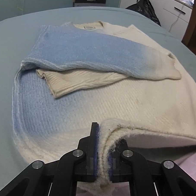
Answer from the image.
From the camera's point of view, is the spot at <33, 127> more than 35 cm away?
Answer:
no
